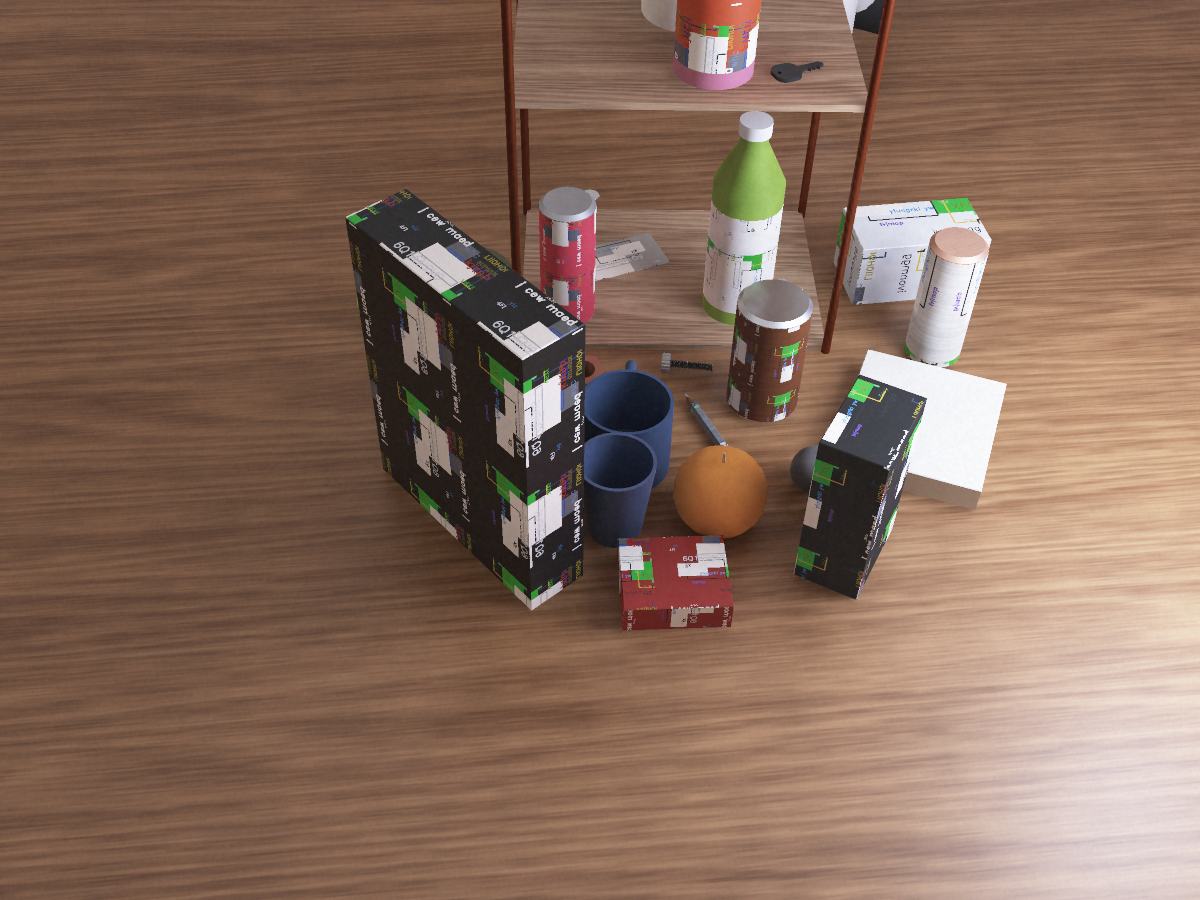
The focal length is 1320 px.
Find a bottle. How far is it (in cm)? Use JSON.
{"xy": [743, 218], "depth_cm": 121.2}
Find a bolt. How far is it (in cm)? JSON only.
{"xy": [681, 364], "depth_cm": 125.6}
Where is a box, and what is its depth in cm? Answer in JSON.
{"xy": [474, 393], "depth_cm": 95.2}
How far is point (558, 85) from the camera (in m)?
1.11
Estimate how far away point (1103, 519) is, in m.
1.15
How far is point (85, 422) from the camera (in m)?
1.21
